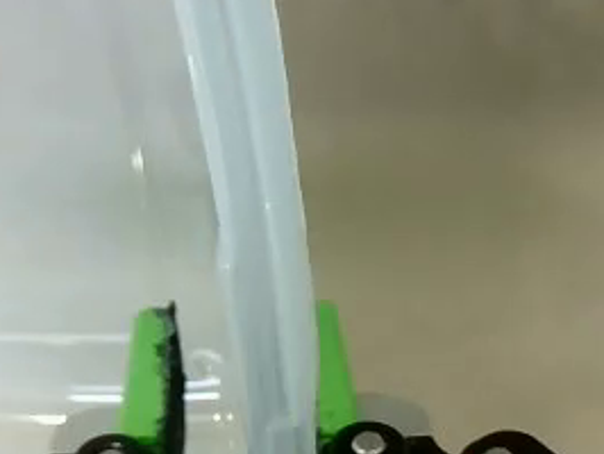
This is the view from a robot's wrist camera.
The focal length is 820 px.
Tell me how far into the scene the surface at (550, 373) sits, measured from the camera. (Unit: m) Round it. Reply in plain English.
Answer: The surface at (550, 373) appears at a camera distance of 0.22 metres.
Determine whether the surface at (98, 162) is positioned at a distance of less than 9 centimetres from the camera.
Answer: no
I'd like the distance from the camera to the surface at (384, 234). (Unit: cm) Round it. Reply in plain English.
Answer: Along the camera's viewing axis, the surface at (384, 234) is 20 centimetres out.
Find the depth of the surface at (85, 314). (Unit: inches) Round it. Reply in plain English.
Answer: From the viewpoint of this photo, the surface at (85, 314) is 8 inches away.
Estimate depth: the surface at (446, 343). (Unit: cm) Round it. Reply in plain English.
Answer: The estimated depth of the surface at (446, 343) from the camera is 22 centimetres.
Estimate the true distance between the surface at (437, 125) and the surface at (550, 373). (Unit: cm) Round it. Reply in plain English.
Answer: The real-world distance between the surface at (437, 125) and the surface at (550, 373) is approximately 8 centimetres.
